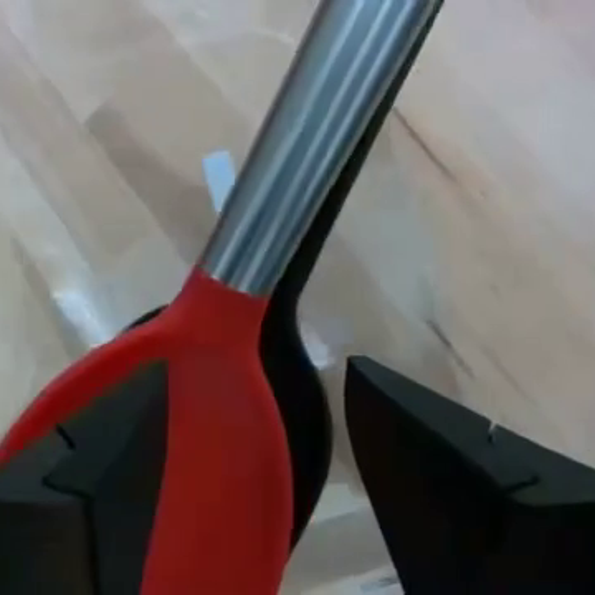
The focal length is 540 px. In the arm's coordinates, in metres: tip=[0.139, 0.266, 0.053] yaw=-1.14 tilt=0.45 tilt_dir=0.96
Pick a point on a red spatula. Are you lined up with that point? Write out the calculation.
Red spatula: at (223, 509)
Where the gripper would land: (274, 389)
Gap right in the image ~ -0.010 m
Gap up in the image ~ -0.025 m
Image right, in the arm's axes = (cos(yaw), sin(yaw)) = (cos(-1.14), sin(-1.14)) = (0.418, -0.909)
Image up, in the arm's axes = (-sin(yaw), cos(yaw)) = (0.909, 0.418)
Move = gap right * image right + gap up * image up = -0.010 * (0.418, -0.909) + (-0.025) * (0.909, 0.418) = (-0.027, -0.001) m
New position = tip + move = (0.139, 0.266) + (-0.027, -0.001) = (0.112, 0.265) m
Length of the move = sqrt((-0.027)**2 + (-0.001)**2) = 0.027 m
Lined up (within 0.02 m)? 0.027 >= 0.02, so no
